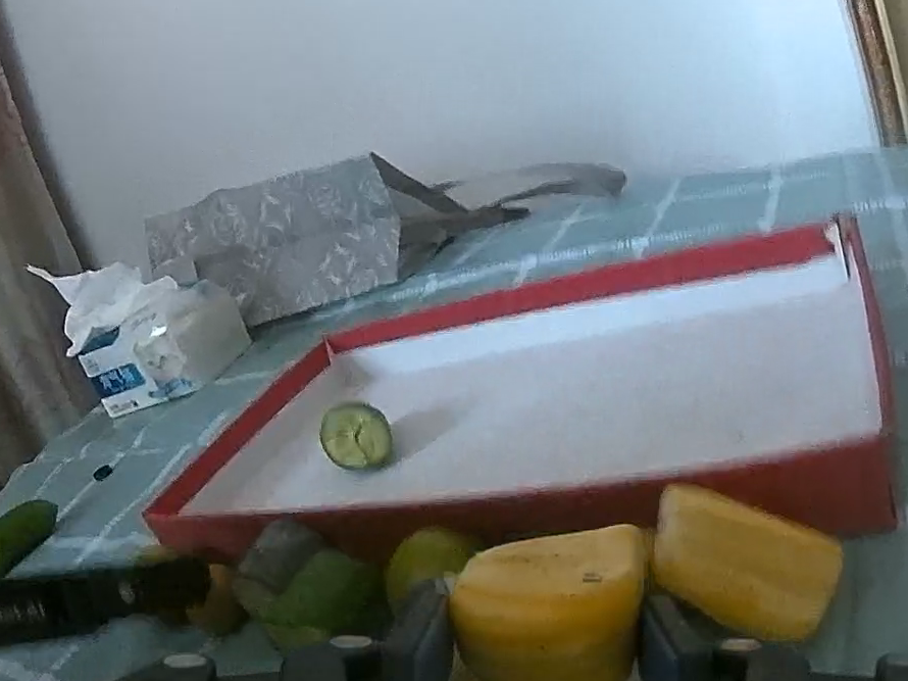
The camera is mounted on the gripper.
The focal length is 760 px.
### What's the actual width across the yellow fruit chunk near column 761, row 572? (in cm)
Around 2.9 centimeters.

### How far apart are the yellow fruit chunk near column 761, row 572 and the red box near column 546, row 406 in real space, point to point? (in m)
Around 0.185 meters.

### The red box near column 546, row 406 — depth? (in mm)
Around 353 millimeters.

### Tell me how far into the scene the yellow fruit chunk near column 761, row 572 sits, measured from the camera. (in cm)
Around 18.1 centimeters.

